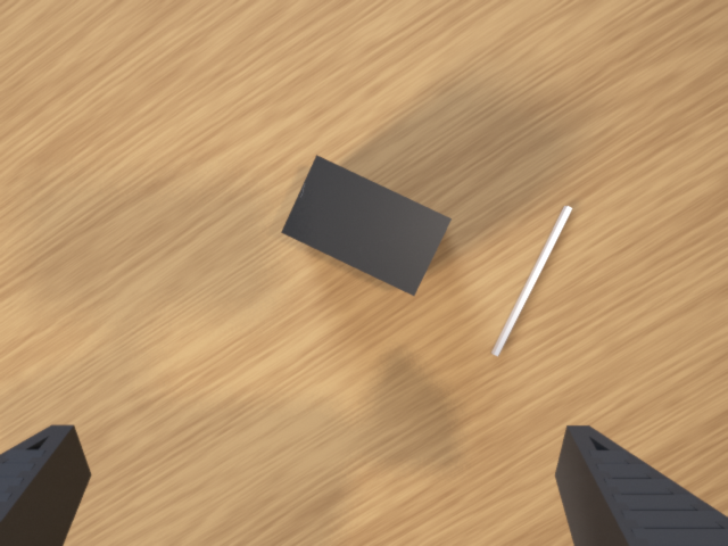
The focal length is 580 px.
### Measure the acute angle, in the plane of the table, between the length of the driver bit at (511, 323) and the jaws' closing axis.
65 degrees

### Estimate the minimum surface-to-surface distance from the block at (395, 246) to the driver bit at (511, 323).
5.0 cm

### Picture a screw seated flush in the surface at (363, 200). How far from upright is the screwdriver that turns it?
0 degrees

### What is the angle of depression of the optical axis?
84 degrees

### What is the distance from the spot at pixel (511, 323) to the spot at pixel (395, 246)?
8.3 cm

